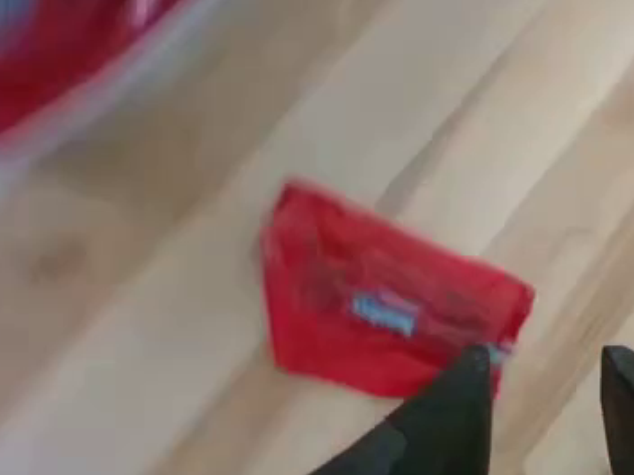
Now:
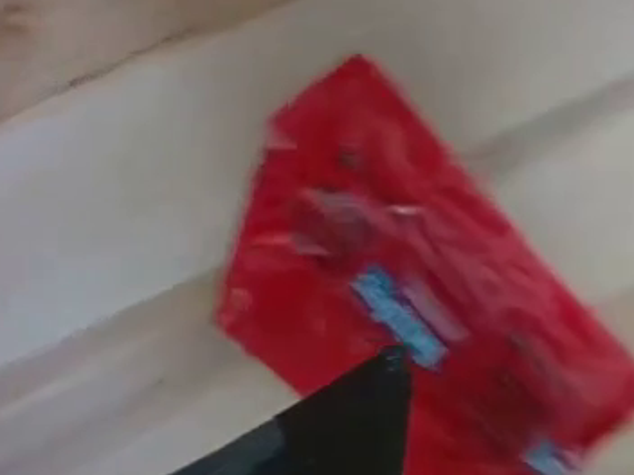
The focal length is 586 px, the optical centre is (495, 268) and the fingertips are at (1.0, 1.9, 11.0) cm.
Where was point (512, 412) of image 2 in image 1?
[466, 336]
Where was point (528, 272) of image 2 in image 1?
[438, 256]
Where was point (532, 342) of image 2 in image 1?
[459, 294]
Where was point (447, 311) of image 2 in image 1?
[408, 298]
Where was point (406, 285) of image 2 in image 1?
[379, 295]
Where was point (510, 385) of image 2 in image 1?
[458, 322]
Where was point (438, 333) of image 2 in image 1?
[407, 312]
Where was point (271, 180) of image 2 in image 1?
[277, 273]
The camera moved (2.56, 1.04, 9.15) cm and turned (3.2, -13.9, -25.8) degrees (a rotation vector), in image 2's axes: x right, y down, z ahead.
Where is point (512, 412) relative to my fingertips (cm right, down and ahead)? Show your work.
Same point in image 1: (466, 336)
Lens distortion: small
Without the rotation = (466, 336) rotated by (-3.2, 13.9, 25.8) degrees = (570, 382)
Shift in x = 570 - 512 = 58 px
Pixels from centre = 570 - 495 = 75 px
Depth = (focal length × move right - pixels from centre × move ahead) / shift = (586 × 2.56 - 75 × 9.15) / 58 = (1500.16 - 686.25) / 58 = 813.91 / 58 = 14.0 cm
Right of the camera = (x - centre x) × depth / focal length = (512 - 495) × 14.0 / 586 = 0.4 cm
Down from the camera = (y - centre y) × depth / focal length = (412 - 268) × 14.0 / 586 = 3.4 cm
Offset = (right, down, depth) - fingertips = (0.4, 3.4, 14.0) - (1.0, 1.9, 11.0) = (-0.6, 1.5, 3.0) cm
Between the fingers? no
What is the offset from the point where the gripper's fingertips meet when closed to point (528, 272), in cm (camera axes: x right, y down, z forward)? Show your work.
Same point in image 1: (438, 256)
Lens distortion: small
Without the rotation = (438, 256) rotated by (-3.2, 13.9, 25.8) degrees = (580, 296)
Shift in x = 580 - 528 = 52 px
Pixels from centre = 580 - 495 = 85 px
Depth = (focal length × move right - pixels from centre × move ahead) / shift = (586 × 2.56 - 85 × 9.15) / 52 = (1500.16 - 777.75) / 52 = 722.41 / 52 = 13.9 cm
Right of the camera = (x - centre x) × depth / focal length = (528 - 495) × 13.9 / 586 = 0.8 cm
Down from the camera = (y - centre y) × depth / focal length = (272 - 268) × 13.9 / 586 = 0.1 cm
Offset = (right, down, depth) - fingertips = (0.8, 0.1, 13.9) - (1.0, 1.9, 11.0) = (-0.2, -1.8, 2.9) cm
Between the fingers? no
